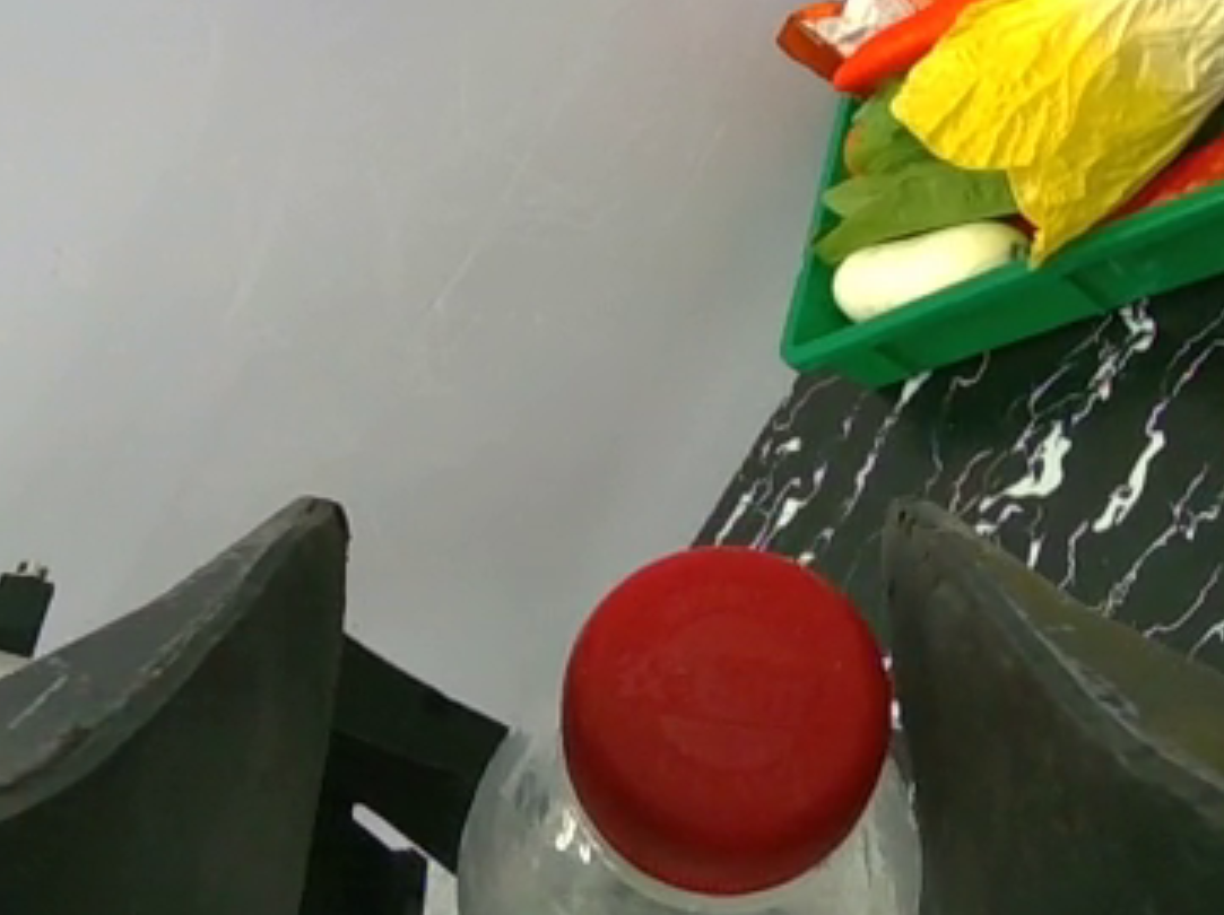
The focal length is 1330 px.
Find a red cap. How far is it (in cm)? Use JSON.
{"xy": [727, 679], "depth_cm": 12.5}
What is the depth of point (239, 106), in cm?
74.6
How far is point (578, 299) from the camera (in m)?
0.841
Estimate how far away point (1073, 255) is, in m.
0.604
